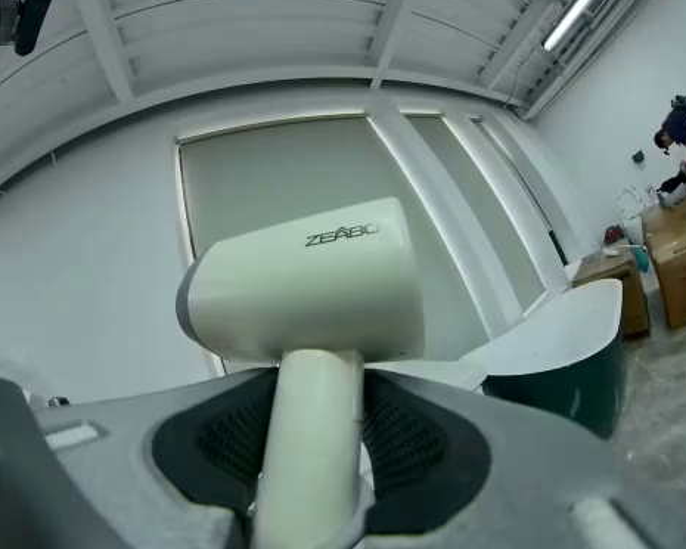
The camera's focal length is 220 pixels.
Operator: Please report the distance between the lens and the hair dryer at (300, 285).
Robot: 9.2 cm
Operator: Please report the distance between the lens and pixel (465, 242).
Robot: 132.9 cm
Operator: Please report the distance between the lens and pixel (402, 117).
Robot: 151.9 cm
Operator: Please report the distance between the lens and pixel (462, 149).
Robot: 186.4 cm
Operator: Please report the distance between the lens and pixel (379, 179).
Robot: 146.3 cm
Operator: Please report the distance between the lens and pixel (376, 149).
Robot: 154.9 cm
